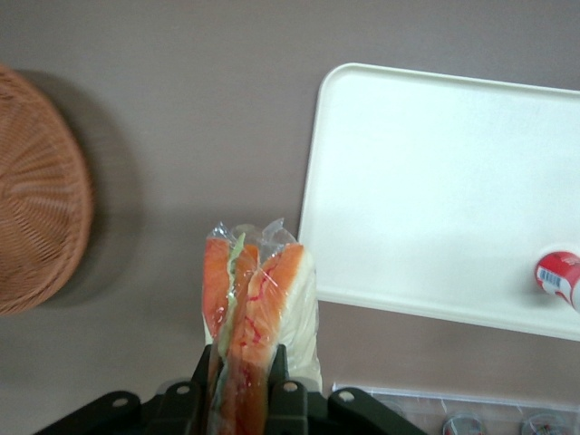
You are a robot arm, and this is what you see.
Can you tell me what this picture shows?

A black gripper holds a plastic-wrapped sandwich-like item above a grey surface, with a woven basket on the left and a pale tray with a red and white item on the right.

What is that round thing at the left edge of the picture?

A brown woven basket

From where the camera sits, does the sandwich at (258, 300) lie nearer than the cream tray at (435, 181)?

yes

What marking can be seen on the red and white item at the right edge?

It has a barcode on a white patch.

